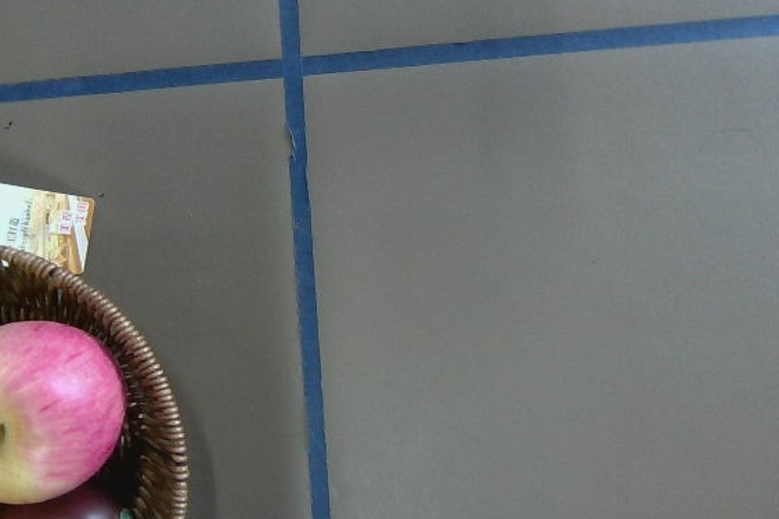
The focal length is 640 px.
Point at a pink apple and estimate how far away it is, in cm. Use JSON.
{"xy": [36, 388], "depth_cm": 27.3}
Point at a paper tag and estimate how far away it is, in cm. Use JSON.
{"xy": [39, 222], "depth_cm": 34.0}
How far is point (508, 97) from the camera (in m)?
0.330
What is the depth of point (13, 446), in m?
0.277
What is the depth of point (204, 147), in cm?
34.5
